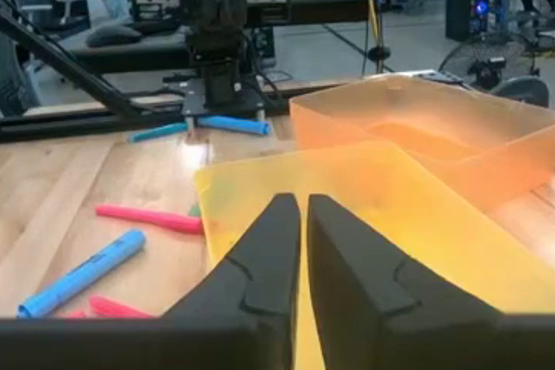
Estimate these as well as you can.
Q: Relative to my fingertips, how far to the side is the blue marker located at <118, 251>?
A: Left by 5.0 inches
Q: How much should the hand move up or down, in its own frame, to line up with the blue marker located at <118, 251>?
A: Down by 7.4 inches
